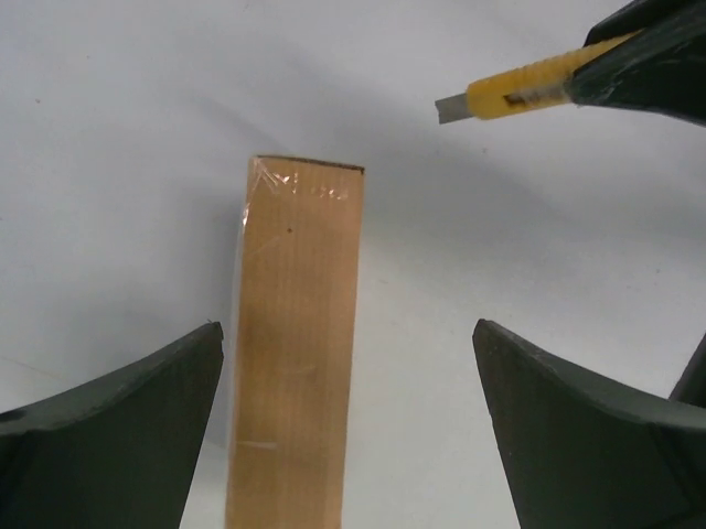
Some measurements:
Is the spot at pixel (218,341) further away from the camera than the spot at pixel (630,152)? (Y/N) N.
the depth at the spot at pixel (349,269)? 18.6 centimeters.
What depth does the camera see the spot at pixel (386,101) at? 28.1 centimeters.
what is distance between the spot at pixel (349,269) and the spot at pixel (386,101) 14.6 centimeters.
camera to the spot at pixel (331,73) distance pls 27.7 centimeters.
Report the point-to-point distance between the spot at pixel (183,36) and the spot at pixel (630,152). 30.7 centimeters.
